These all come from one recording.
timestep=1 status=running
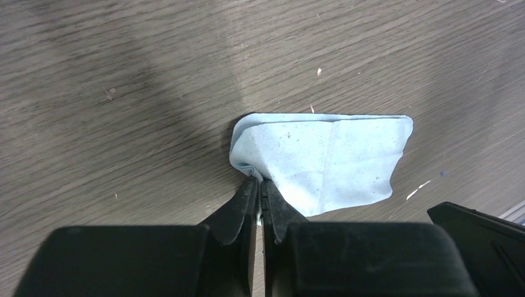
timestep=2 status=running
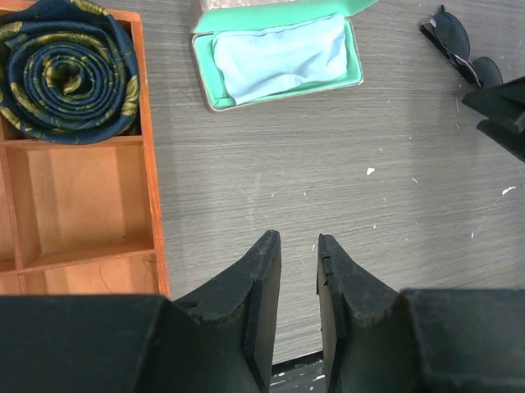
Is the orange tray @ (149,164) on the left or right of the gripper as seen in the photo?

I'd say left.

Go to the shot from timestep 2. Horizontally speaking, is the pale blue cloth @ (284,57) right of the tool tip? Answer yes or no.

no

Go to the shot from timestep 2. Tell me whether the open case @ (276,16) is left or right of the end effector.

For the open case @ (276,16), it's left.

